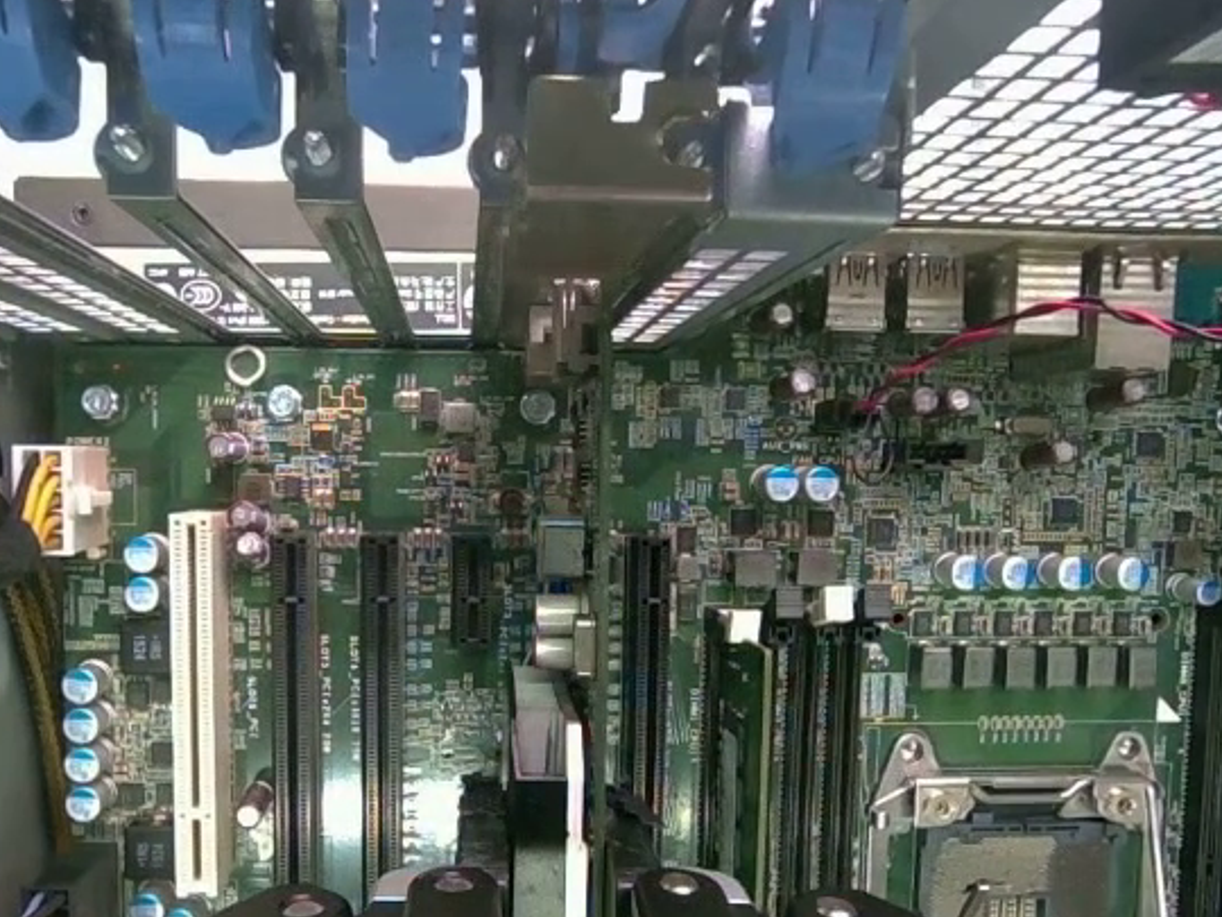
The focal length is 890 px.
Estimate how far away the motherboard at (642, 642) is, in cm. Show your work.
Actual size ≈ 27.2 cm
Endpoints: (68, 605), (1191, 678)
Apparent size = √((1191 - 68)² + (678 - 605)²) = 1125 px
Distance from the camera = focal length × actual size / apparent size = 890 × 27.2 / 1125 = 21.5 cm
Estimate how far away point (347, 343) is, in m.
0.204
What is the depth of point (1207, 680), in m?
0.217
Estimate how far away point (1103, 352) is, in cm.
18.3
